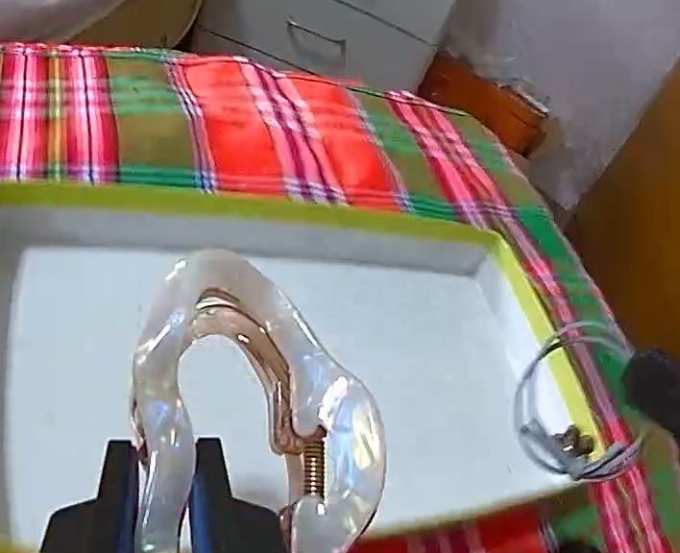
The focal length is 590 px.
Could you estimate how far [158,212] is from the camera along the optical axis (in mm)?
254

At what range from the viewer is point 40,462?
6.92 inches

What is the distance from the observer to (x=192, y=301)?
0.115m

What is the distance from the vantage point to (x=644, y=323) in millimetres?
1105

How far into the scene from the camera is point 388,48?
0.924m

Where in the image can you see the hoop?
(569, 403)

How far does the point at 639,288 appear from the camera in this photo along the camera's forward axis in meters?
1.167

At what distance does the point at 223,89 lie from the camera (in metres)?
0.365

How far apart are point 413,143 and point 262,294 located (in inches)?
13.24

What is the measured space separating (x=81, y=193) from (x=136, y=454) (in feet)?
0.536

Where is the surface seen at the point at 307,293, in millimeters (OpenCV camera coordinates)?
(-16, 8, 286)

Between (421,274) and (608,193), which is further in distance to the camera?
(608,193)

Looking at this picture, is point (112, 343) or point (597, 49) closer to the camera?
point (112, 343)

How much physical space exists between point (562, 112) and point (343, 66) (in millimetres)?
715

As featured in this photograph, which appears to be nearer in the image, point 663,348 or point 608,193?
point 663,348

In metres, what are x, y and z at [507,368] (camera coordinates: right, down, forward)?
(0.096, 0.049, 0.322)

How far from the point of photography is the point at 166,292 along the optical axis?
11.4 cm

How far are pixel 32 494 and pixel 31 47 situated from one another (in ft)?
0.966
